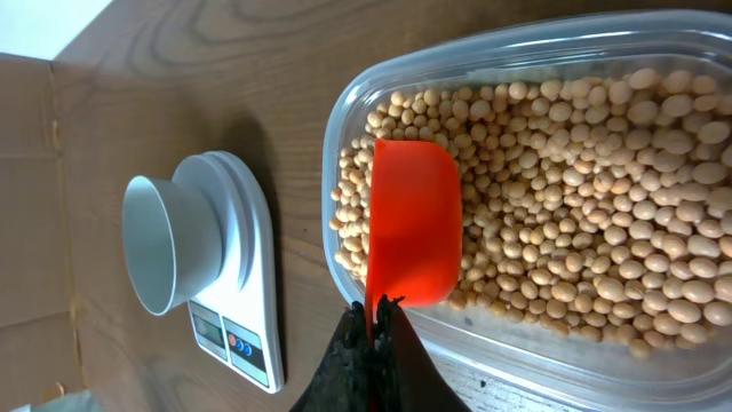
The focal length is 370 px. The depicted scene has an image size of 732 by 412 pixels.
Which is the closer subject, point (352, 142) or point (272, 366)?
point (352, 142)

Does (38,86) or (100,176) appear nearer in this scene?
(100,176)

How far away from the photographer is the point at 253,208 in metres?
0.312

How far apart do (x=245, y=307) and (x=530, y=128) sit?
288 millimetres

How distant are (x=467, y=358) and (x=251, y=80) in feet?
0.962

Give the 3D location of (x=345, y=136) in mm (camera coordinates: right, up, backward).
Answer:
(-8, 32, -175)

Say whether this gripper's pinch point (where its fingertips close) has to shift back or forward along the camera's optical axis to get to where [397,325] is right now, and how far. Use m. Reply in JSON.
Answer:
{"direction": "back", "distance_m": 0.017}

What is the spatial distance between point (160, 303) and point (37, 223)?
31.58 inches

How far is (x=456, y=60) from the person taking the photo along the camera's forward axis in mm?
136

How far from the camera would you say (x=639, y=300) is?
0.123m

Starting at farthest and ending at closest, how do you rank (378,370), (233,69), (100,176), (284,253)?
(100,176) > (233,69) > (284,253) > (378,370)

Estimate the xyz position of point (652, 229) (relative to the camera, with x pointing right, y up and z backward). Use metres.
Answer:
(0.094, -0.008, -0.120)

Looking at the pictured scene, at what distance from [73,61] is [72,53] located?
0.055 feet

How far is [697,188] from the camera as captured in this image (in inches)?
4.26

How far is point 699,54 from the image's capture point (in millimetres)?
97

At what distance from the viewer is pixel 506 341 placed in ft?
0.466

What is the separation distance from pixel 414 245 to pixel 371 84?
7.8 cm

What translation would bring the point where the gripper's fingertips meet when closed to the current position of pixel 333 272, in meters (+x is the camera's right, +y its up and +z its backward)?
(-0.014, 0.002, -0.083)

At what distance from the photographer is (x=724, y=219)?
0.104 meters

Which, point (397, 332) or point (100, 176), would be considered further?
point (100, 176)

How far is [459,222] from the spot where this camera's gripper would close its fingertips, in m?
0.054

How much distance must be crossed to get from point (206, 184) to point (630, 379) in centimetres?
31.3

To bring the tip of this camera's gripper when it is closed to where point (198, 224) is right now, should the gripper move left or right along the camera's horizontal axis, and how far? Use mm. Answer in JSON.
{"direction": "left", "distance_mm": 131}

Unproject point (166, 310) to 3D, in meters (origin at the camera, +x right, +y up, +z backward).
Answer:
(-0.156, -0.085, -0.293)

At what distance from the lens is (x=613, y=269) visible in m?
0.128

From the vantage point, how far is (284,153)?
31.3 centimetres

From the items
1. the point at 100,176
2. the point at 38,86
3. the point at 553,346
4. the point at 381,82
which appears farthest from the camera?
the point at 38,86
